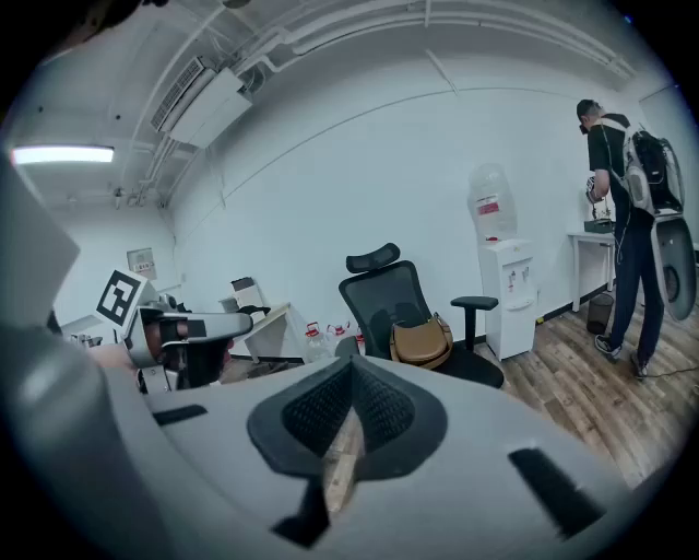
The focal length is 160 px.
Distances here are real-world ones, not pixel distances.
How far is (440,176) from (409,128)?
1.541ft

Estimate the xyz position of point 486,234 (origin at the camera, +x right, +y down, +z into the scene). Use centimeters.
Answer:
(94.4, -28.4, 91.8)

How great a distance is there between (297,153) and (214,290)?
6.993 ft

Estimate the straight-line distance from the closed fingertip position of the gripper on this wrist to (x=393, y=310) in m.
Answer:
0.920

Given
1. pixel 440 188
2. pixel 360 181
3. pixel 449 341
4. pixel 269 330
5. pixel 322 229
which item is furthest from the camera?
pixel 269 330

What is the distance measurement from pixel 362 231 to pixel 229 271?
1723mm

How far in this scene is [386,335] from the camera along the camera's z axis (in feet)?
2.964

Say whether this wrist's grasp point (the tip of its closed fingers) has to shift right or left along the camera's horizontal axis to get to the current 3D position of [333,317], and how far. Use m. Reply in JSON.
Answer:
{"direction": "left", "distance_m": 0.134}

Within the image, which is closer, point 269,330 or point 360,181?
point 360,181

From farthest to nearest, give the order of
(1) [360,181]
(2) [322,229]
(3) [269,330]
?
(3) [269,330]
(2) [322,229]
(1) [360,181]

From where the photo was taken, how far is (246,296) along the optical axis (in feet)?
5.122

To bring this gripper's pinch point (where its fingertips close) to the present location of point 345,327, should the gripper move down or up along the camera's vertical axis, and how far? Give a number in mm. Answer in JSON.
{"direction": "down", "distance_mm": 360}

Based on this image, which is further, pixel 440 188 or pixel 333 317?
pixel 333 317

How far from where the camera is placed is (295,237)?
1.463 meters

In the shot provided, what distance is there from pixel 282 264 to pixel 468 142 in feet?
6.340

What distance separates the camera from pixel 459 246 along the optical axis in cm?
109.4

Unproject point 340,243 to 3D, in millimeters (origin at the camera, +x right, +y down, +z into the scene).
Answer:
(-71, -273, 1354)

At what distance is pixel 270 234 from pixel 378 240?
1.064 metres

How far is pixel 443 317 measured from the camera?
1.226 meters

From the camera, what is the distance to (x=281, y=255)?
1.544 meters

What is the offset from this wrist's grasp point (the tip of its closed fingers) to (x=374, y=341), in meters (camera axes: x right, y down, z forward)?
(0.152, 0.323, 0.792)

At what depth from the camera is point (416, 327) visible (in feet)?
2.858

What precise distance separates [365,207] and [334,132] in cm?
74.9

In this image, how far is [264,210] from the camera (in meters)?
1.504

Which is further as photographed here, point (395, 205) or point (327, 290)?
point (327, 290)

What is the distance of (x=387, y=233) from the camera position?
1.233 metres

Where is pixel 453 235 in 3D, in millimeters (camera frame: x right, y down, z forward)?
(785, -301, 1091)
